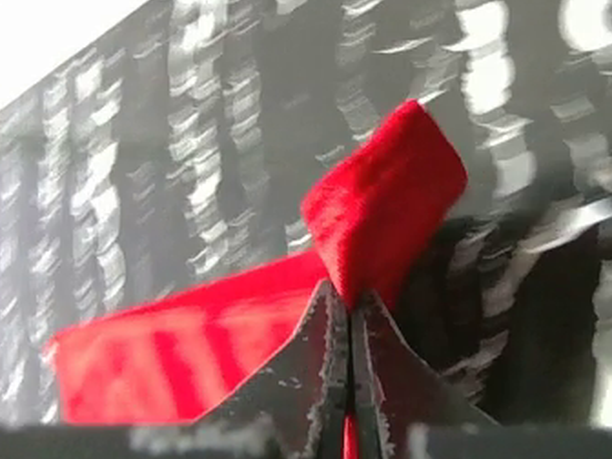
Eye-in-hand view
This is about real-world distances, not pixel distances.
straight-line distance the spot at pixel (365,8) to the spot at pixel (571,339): 124 millimeters
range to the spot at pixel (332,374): 99 millimeters
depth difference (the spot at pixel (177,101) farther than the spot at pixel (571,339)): 187 millimeters
